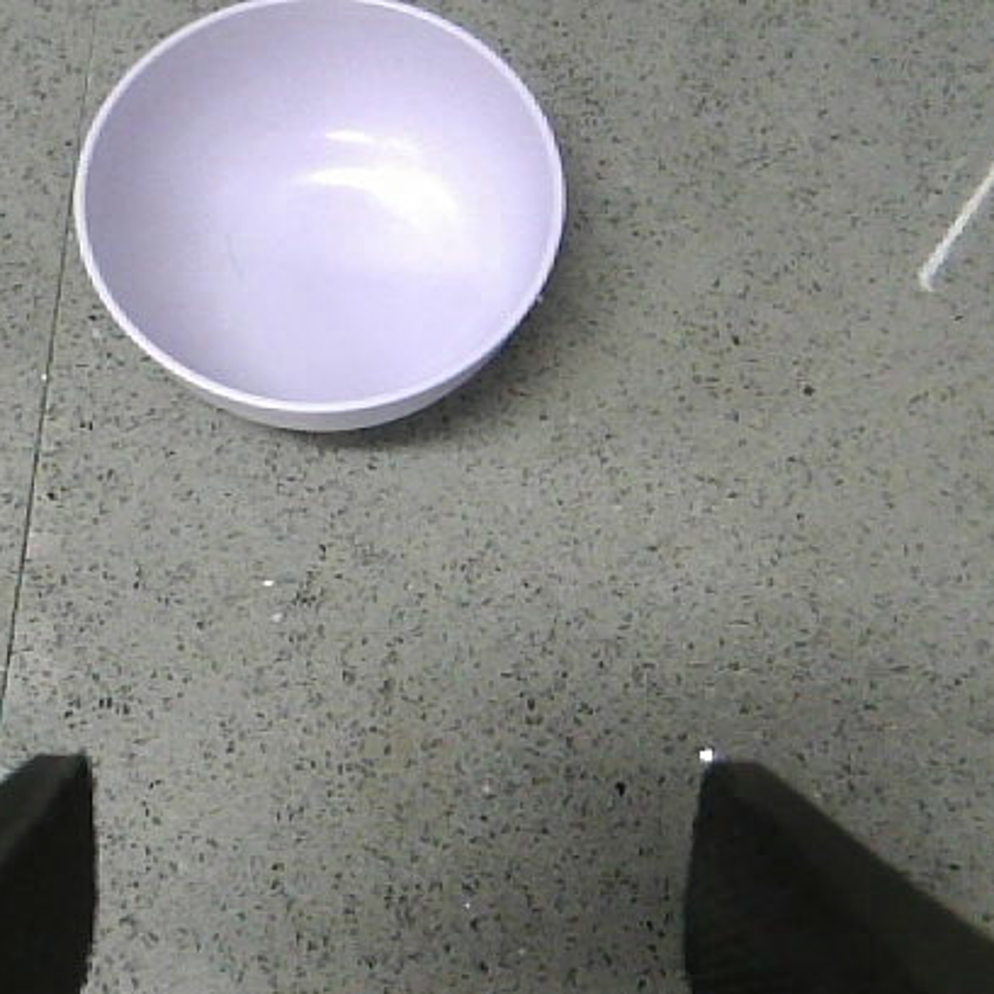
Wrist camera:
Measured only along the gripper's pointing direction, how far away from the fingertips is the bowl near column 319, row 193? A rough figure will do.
29 cm
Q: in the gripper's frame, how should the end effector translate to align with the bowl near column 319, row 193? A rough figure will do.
2 cm to the left, then 4 cm up
